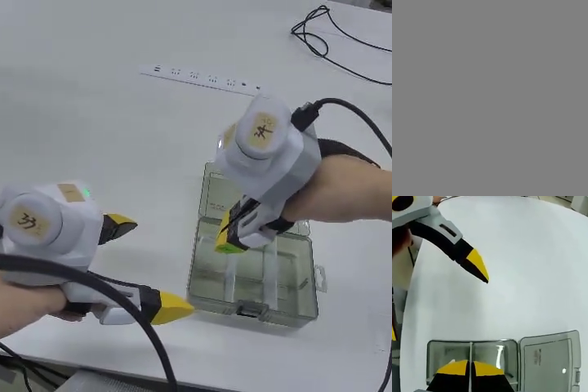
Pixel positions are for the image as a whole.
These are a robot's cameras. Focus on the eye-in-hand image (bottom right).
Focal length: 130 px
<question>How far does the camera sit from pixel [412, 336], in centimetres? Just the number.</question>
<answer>18.3</answer>
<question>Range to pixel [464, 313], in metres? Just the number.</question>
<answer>0.207</answer>
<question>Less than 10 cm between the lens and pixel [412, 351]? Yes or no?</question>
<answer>No.</answer>
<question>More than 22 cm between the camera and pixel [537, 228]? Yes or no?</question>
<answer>Yes.</answer>
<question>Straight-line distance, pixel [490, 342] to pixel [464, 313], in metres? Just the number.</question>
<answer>0.074</answer>
